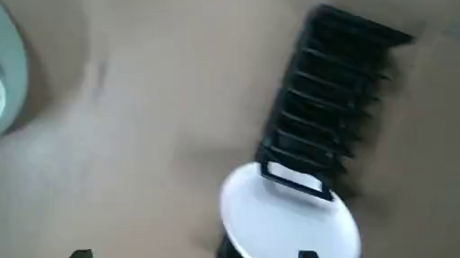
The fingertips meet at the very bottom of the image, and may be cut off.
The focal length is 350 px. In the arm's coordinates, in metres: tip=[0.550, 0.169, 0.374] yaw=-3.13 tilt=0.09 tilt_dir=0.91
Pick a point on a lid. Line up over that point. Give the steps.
Lid: pixel (273, 220)
Spot straight below the gripper: (226, 123)
Error right in the picture ≈ 0.063 m
Error up in the picture ≈ -0.114 m
Picture right, in the arm's axes = (cos(yaw), sin(yaw)) = (cos(-3.13), sin(-3.13)) = (-1.000, -0.012)
Picture up, in the arm's axes = (-sin(yaw), cos(yaw)) = (0.012, -1.000)
Move = error right × picture right + error up × picture up = 0.063 × (-1.000, -0.012) + (-0.114) × (0.012, -1.000) = (-0.064, 0.113) m
Target = tip + move = (0.550, 0.169) + (-0.064, 0.113) = (0.486, 0.282) m
Length of the move = √((-0.064)² + 0.113²) = 0.130 m
Lined up already (within 0.02 m)? 0.130 ≥ 0.02, so no
